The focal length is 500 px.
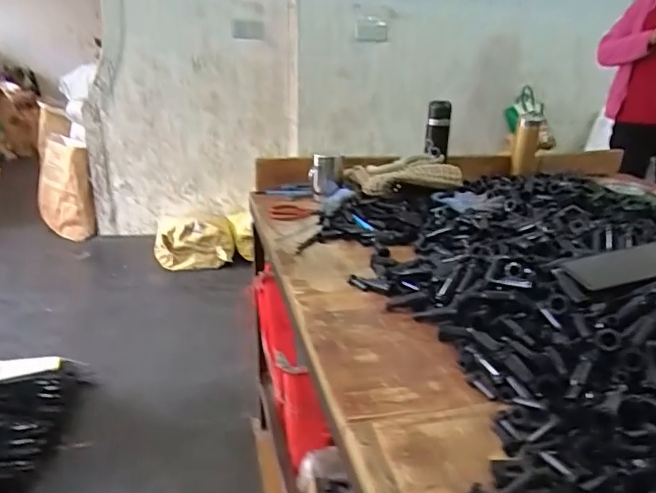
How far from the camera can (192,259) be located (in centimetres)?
238.1

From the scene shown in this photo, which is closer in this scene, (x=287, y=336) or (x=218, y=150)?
(x=287, y=336)

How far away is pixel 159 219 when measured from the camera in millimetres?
2738

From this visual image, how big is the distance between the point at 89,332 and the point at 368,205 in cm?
150.5

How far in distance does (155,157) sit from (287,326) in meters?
1.78

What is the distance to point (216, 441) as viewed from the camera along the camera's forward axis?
146.8 centimetres

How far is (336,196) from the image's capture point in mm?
1165

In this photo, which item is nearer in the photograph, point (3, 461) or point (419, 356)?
point (419, 356)

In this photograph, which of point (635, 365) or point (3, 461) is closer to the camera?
point (635, 365)

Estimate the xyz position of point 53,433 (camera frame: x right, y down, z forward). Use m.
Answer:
(-0.760, 0.518, 1.399)

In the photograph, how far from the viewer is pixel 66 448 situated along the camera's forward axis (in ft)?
4.55

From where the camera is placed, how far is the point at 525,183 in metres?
1.07

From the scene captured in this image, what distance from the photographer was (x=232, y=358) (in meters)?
1.86

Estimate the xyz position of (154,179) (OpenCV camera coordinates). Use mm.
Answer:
(-945, -367, 2750)

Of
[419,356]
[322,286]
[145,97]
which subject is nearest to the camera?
[419,356]

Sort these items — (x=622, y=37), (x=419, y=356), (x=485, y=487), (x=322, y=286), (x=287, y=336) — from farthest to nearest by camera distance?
(x=622, y=37), (x=287, y=336), (x=322, y=286), (x=419, y=356), (x=485, y=487)

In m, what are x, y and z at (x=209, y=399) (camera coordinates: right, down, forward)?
(-0.381, 0.489, 1.619)

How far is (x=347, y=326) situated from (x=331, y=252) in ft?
0.87

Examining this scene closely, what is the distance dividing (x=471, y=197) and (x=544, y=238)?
0.34 metres

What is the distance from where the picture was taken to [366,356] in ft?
2.09

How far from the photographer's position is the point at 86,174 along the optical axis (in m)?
2.55

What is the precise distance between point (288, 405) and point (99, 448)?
655 mm

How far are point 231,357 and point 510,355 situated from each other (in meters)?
1.44
